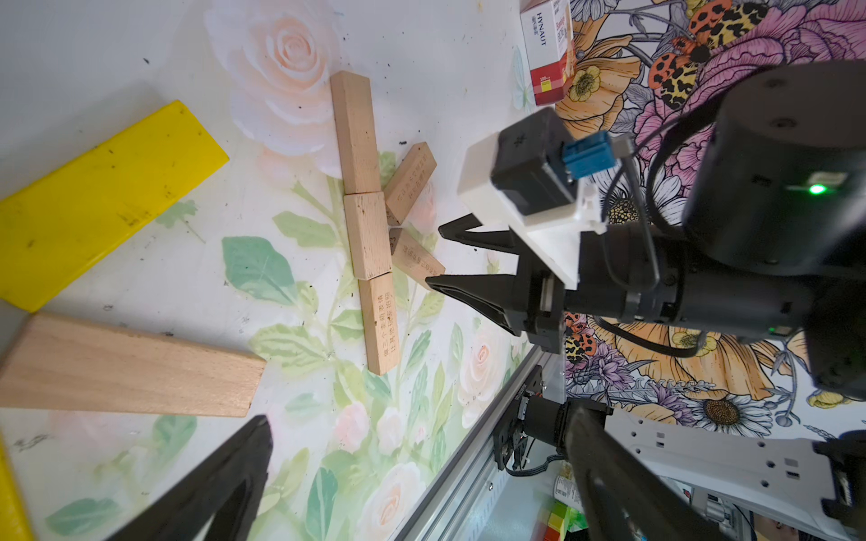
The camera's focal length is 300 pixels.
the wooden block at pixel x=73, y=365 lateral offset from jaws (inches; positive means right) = -5.2
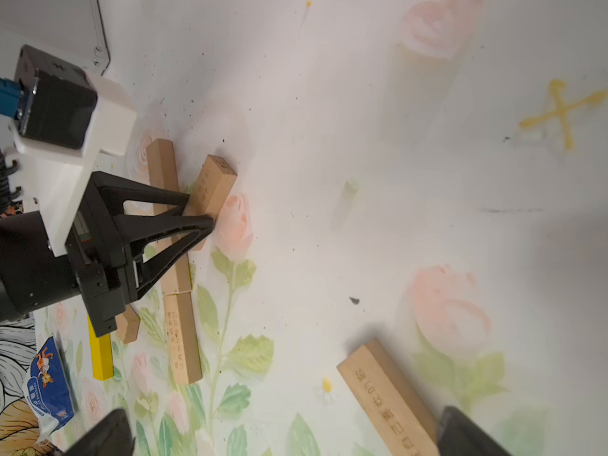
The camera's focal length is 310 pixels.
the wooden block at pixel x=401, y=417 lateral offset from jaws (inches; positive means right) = +2.3
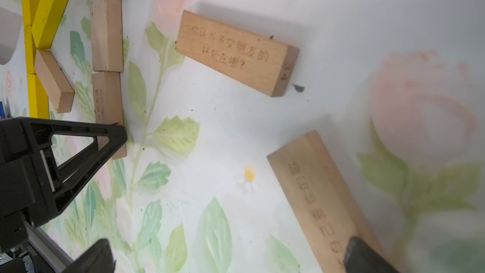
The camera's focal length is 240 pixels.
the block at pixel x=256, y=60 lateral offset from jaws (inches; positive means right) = +0.5
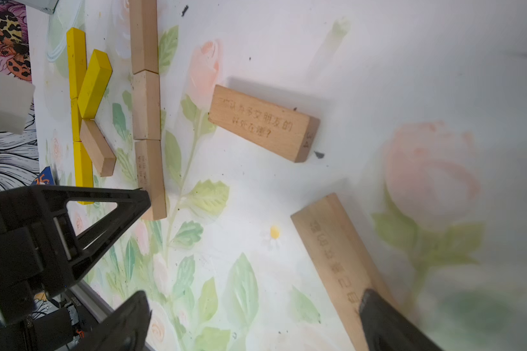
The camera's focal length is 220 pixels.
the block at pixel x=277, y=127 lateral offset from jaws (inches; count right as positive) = +0.5
